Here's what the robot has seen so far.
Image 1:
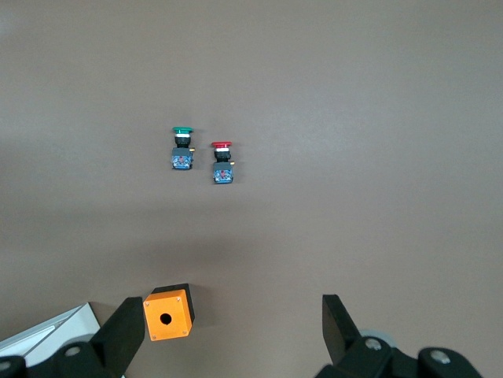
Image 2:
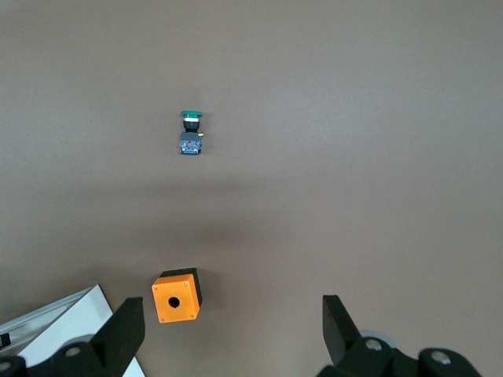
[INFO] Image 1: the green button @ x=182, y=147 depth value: 0.57 meters
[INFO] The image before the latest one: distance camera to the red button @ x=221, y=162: 0.57 meters
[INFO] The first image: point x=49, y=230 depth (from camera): 0.61 meters
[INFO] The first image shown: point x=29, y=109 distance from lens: 0.58 meters
